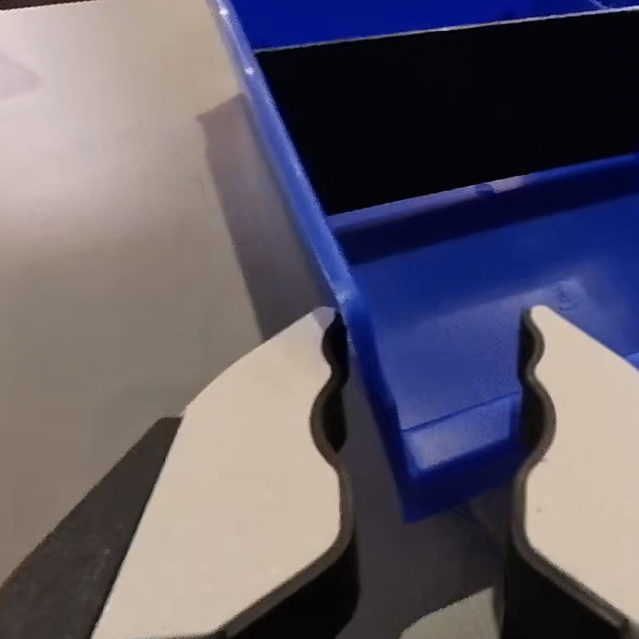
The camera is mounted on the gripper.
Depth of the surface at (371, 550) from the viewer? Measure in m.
0.171 m
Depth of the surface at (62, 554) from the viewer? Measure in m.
0.077 m
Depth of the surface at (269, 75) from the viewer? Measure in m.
0.208 m
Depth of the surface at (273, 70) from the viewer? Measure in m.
0.207 m
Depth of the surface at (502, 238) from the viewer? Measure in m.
0.249 m
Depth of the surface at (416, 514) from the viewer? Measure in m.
0.147 m
